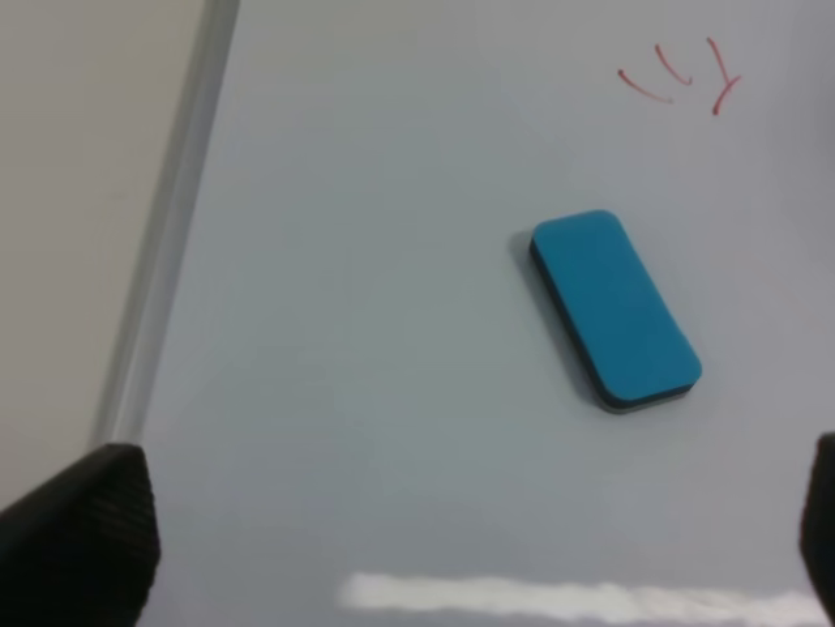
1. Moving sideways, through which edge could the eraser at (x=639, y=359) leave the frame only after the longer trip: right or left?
Left.
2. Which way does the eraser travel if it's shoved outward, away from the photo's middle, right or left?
Right.
